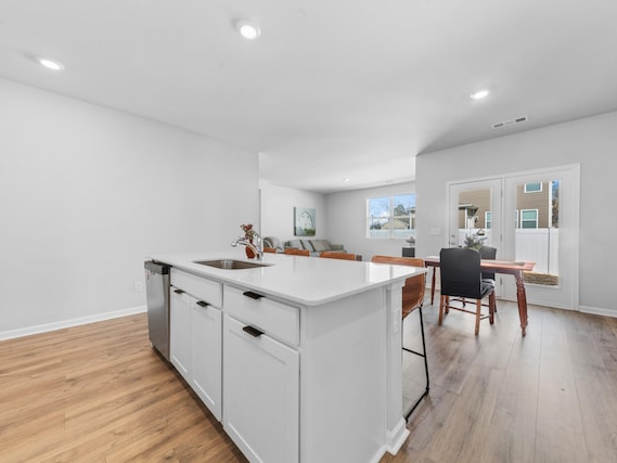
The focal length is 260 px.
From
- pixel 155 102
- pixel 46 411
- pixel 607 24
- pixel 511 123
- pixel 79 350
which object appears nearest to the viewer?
pixel 46 411

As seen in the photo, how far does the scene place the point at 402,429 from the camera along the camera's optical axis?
4.43 ft

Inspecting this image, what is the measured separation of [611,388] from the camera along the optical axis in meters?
1.77

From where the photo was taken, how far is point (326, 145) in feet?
14.6

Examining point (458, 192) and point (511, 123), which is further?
point (458, 192)

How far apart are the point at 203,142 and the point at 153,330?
9.33 feet

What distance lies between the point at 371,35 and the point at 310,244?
678 centimetres

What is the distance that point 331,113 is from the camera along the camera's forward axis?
3.25 m

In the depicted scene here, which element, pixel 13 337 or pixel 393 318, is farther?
pixel 13 337

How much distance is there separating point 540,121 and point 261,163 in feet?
14.9

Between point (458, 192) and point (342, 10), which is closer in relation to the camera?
point (342, 10)

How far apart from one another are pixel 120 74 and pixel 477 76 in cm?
343

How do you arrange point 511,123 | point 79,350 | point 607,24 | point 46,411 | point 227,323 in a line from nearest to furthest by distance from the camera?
1. point 227,323
2. point 46,411
3. point 607,24
4. point 79,350
5. point 511,123

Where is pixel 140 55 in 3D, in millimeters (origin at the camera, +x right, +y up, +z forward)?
(-1447, 1510, 2193)

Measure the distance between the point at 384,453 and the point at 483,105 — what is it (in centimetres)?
355

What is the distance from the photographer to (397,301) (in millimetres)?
1340

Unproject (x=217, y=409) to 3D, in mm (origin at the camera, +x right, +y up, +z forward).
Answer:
(-485, -945, 1358)

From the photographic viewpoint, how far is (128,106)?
307cm

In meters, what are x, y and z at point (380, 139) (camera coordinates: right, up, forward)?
(1.15, 1.49, 4.14)

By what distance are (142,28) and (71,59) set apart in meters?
0.91

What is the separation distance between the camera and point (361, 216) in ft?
28.9

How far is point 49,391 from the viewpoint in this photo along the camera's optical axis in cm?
171

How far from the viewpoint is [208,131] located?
3.81 m
